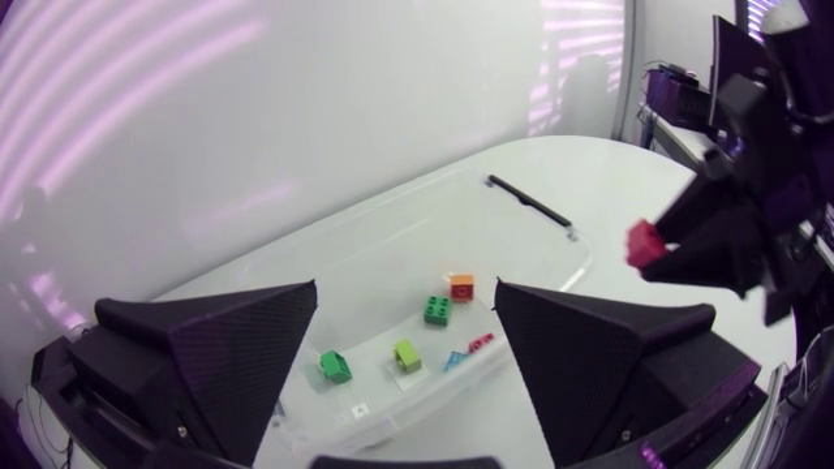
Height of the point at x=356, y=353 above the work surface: 0mm.
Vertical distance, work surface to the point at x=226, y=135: 230mm.
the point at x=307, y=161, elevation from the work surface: 124mm.
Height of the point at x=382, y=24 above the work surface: 341mm.
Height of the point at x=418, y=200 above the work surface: 166mm.
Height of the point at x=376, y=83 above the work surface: 230mm.
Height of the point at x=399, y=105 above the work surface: 171mm.
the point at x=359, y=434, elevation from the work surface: 175mm.
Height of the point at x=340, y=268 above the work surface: 131mm.
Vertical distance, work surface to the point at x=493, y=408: 0mm.
